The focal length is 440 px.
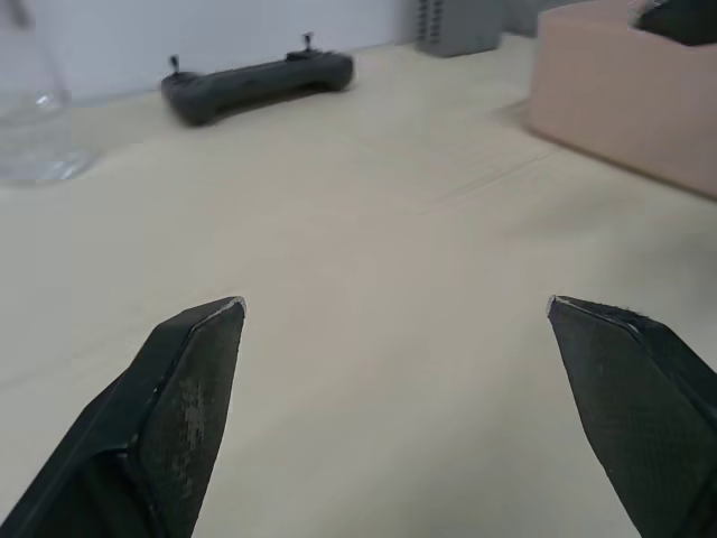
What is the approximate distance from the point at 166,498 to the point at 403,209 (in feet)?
0.963

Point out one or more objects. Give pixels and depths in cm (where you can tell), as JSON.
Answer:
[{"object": "green sock", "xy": [679, 20], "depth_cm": 18.5}, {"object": "container", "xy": [622, 101]}]

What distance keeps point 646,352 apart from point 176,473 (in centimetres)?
7.4

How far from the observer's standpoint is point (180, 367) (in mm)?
66

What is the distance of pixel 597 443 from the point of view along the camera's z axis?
0.267 feet

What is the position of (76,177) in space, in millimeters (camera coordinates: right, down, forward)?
(-251, -80, 387)

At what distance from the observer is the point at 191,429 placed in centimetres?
6.8

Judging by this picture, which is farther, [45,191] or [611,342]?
[45,191]

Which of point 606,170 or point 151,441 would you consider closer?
point 151,441

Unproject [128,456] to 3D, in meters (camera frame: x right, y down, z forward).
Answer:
(-0.029, 0.024, 0.054)

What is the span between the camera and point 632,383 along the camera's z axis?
71mm

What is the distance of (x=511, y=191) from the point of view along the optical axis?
1.178 feet

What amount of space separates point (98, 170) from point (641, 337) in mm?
442

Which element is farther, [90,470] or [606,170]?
[606,170]

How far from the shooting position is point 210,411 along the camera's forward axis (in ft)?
0.251

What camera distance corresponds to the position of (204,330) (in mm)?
77

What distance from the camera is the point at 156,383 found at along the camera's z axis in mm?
62

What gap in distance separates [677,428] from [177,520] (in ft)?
0.241
